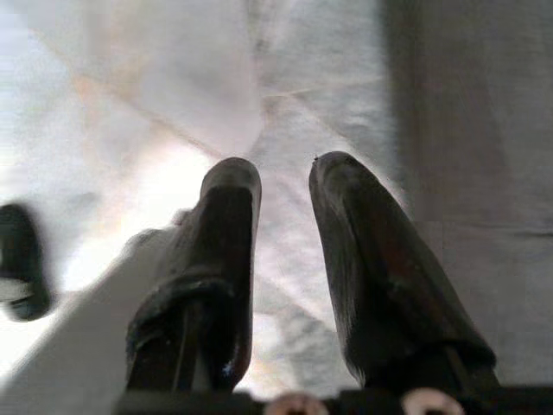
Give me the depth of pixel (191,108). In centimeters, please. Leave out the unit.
58.7
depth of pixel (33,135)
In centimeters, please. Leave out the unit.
56.9
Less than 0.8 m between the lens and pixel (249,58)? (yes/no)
yes
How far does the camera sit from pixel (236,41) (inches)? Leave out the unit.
22.9
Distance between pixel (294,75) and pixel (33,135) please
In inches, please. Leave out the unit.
17.3
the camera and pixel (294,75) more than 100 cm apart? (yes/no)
no
